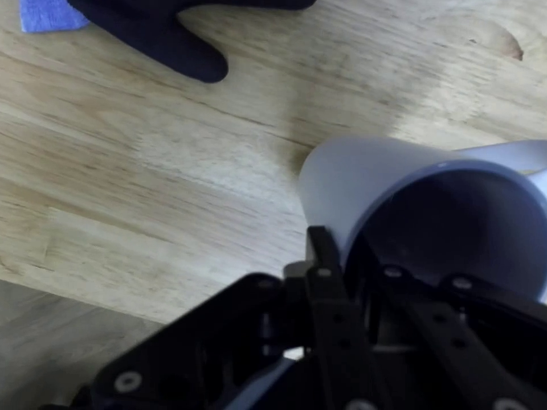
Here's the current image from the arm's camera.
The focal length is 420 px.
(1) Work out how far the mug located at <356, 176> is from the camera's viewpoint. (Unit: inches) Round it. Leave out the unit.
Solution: 7
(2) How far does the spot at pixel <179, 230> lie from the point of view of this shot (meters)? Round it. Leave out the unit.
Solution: 0.31
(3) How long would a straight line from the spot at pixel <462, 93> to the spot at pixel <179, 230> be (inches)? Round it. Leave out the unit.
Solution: 9
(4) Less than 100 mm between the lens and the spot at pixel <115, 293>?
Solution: nope
